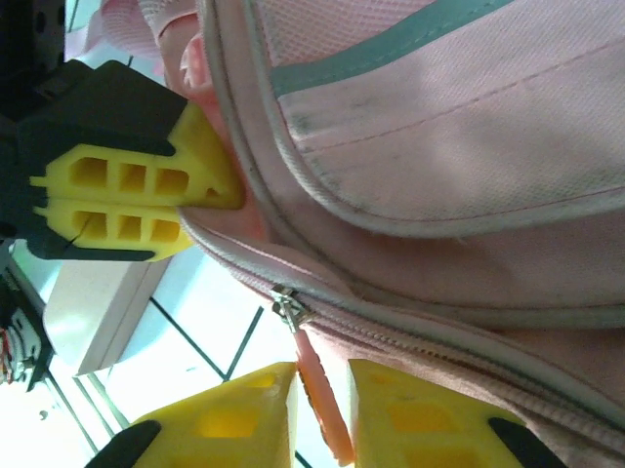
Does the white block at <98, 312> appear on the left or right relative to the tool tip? left
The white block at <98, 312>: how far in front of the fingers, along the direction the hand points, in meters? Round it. around 0.15 meters
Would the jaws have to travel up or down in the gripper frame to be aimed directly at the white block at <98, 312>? down
